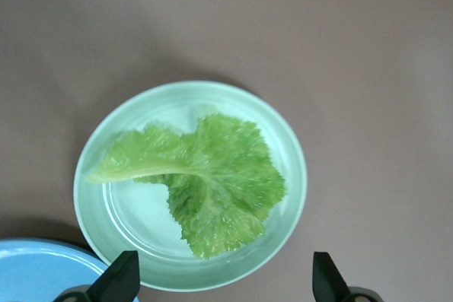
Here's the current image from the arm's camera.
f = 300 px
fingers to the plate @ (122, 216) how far 14.0 cm
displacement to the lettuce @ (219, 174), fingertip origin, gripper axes 1.2 cm left, 3.7 cm up, 10.4 cm forward
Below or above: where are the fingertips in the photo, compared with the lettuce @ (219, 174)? below
